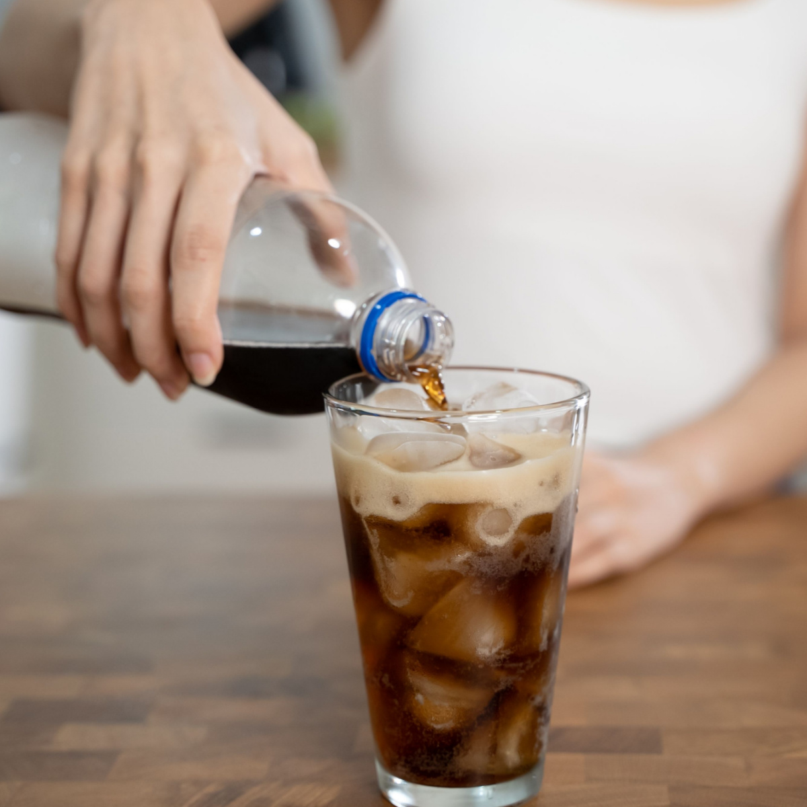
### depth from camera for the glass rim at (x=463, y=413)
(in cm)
44.4 centimetres.

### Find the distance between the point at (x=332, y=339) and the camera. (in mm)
575 millimetres.

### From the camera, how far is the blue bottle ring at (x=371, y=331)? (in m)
0.497 metres.

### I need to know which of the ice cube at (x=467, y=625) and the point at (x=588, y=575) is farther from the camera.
The point at (x=588, y=575).

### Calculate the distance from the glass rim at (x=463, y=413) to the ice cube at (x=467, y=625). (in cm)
7.0 centimetres.

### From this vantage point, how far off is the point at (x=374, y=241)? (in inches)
23.4 inches.

